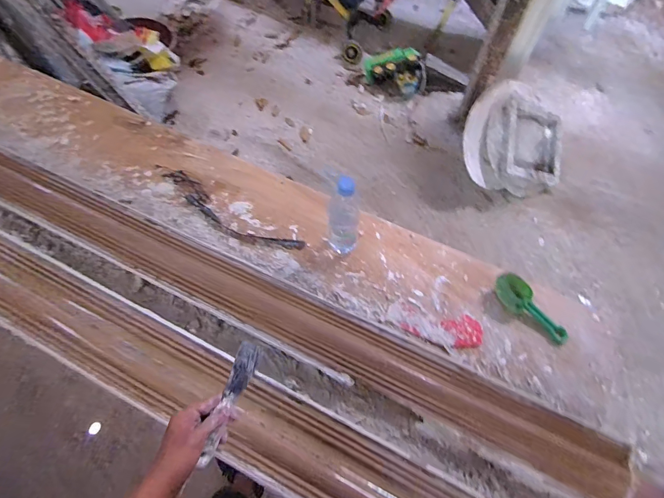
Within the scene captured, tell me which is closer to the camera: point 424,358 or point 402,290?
point 424,358

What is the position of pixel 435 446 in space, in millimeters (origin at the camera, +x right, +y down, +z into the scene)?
(192, 365, 708)

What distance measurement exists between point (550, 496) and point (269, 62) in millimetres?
2641

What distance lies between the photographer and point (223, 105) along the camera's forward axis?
2324 millimetres

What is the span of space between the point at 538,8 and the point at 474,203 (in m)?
0.927

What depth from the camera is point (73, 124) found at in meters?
1.124

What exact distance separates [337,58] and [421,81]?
1.962 feet

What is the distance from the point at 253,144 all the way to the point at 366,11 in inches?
46.32

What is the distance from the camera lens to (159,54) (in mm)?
2293

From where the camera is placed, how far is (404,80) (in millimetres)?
2288

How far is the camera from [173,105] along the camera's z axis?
2313mm

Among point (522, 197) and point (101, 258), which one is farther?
point (522, 197)

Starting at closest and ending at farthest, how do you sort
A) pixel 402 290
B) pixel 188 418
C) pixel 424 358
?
pixel 188 418
pixel 424 358
pixel 402 290

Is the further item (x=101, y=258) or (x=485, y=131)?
(x=485, y=131)

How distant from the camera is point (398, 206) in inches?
79.72

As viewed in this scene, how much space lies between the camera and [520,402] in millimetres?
704

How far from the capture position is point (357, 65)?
2.426m

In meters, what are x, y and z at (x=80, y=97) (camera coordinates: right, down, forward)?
(-0.751, -0.452, 1.160)

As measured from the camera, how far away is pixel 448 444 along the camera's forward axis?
0.707 m

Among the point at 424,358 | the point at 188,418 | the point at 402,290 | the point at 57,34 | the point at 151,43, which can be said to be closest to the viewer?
the point at 188,418

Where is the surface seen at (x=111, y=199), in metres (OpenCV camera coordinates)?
(-0.553, -0.125, 0.972)

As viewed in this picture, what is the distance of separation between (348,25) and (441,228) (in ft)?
5.052

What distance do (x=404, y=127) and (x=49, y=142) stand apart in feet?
5.717
